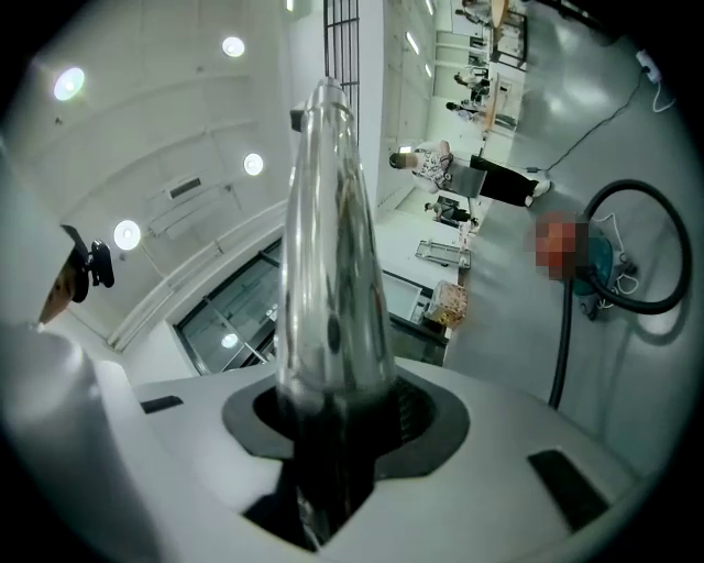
Judge whether the spot at pixel column 219, row 257 lies more than 5.5 ft away from the camera. Yes or no?
yes
Tell me the distance from the viewpoint to the spot at pixel column 201, row 273. Roughly is fine.
Relative to the camera, the spot at pixel column 201, row 273 sits at a depth of 10 ft.
How far does the spot at pixel column 362, row 150 lie from the point of view of this shot? Roughly is fine.
Measured from the camera, the spot at pixel column 362, row 150 is 10 ft away.
If I'm looking through this camera, how far away is the spot at pixel column 394, row 276? Roughly is fine.
In camera coordinates, the spot at pixel column 394, row 276 has a depth of 11 ft.
The spot at pixel column 223, row 299 from the spot at pixel column 205, row 253, distance? Roughly is fine.
The distance from the spot at pixel column 223, row 299 to the spot at pixel column 205, row 253 is 4 ft.
Looking at this photo, what's the depth of the spot at pixel column 228, row 212? Roughly is fine.
Relative to the camera, the spot at pixel column 228, row 212 sits at a depth of 11 ft.
